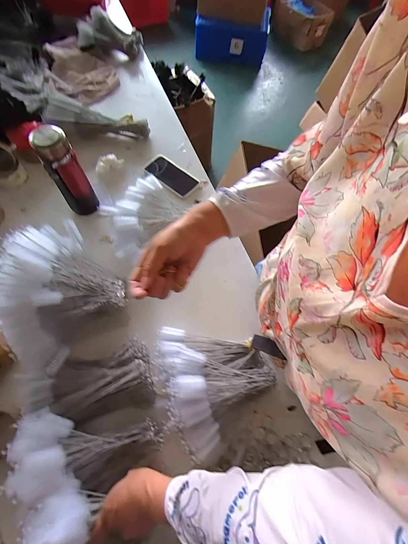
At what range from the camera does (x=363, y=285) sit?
17.9 cm

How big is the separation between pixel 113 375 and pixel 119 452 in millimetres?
122

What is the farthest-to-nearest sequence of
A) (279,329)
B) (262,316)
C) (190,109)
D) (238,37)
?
(238,37), (190,109), (262,316), (279,329)

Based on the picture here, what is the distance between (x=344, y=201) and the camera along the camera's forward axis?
0.214 meters

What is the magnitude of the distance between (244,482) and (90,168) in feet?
2.768

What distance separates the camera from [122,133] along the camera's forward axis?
2.566ft

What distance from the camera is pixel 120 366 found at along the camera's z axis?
1.632ft

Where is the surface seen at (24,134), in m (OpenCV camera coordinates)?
(-0.479, -0.366, 0.683)

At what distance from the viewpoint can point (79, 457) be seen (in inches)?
15.70

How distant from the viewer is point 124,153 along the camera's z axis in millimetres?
781

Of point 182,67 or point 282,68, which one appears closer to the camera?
point 182,67

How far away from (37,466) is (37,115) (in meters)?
0.852

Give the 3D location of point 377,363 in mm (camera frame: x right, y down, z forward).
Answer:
(117, 61, 172)

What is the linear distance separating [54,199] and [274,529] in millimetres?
807

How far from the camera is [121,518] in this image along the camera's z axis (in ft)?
1.145

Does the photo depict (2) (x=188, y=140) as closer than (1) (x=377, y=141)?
No

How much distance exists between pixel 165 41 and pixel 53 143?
2451 millimetres

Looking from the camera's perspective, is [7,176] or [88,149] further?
[88,149]

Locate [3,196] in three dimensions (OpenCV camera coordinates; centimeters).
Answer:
(-52.3, -19.7, 66.9)

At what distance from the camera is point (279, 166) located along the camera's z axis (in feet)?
1.174

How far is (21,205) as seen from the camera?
68.3 cm

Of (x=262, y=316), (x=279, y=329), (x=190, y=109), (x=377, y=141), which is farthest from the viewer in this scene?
(x=190, y=109)

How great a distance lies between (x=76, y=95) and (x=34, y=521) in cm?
106.0
